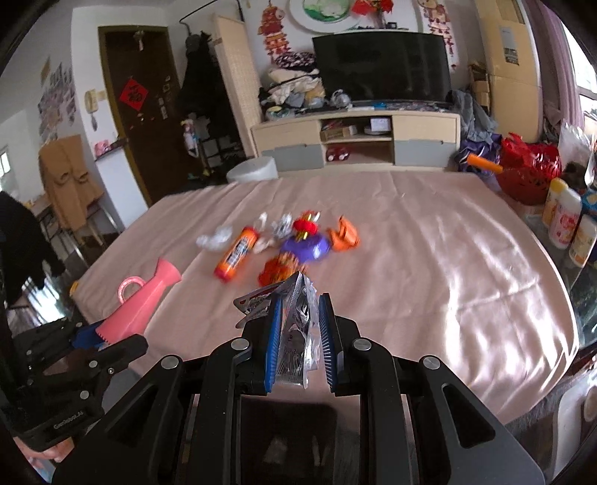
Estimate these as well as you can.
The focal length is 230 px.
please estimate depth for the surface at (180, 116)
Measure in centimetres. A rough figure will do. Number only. 195
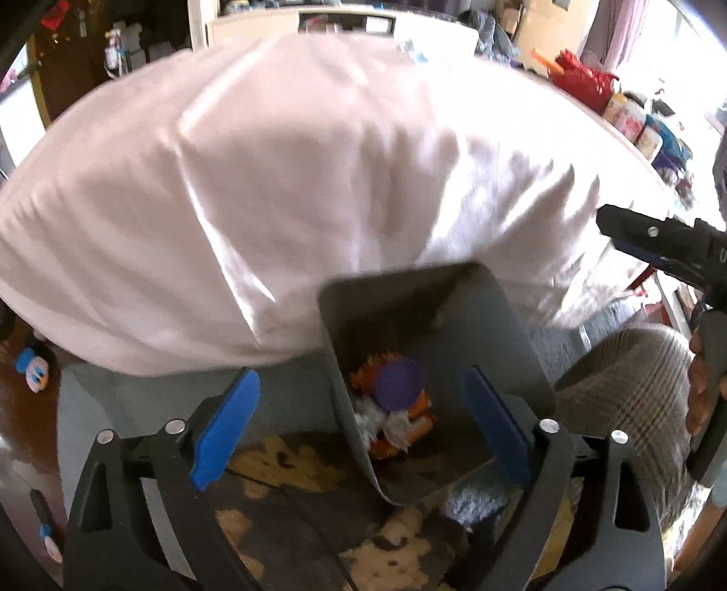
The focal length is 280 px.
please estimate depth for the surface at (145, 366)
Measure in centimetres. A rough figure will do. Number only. 26
